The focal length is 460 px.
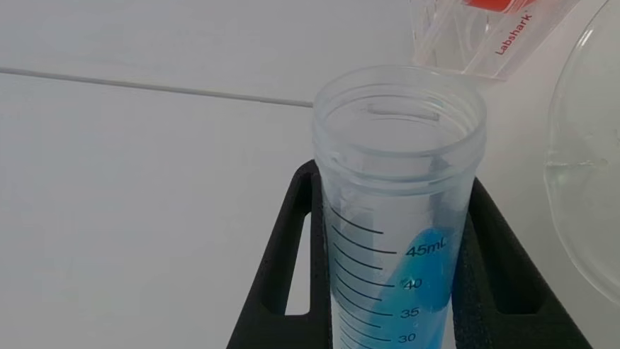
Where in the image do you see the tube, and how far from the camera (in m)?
(397, 223), 0.093 m

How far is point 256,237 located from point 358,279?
269mm

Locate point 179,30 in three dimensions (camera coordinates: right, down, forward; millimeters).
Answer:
(-117, -131, 430)

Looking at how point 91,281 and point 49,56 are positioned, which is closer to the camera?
point 91,281

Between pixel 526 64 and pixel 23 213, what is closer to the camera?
pixel 526 64

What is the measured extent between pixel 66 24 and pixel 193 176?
179 millimetres

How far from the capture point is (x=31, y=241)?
0.347m

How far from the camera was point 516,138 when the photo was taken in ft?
1.047

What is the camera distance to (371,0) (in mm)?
473

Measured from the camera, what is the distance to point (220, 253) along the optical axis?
36.0 centimetres

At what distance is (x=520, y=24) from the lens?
0.929 ft

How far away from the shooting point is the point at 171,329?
334 mm

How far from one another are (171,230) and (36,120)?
143mm

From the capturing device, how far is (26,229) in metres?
0.350

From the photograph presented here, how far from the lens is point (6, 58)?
40.0cm

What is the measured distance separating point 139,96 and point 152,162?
0.205 ft

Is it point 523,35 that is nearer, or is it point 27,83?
point 523,35

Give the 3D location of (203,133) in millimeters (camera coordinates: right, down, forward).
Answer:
(-89, -35, 398)
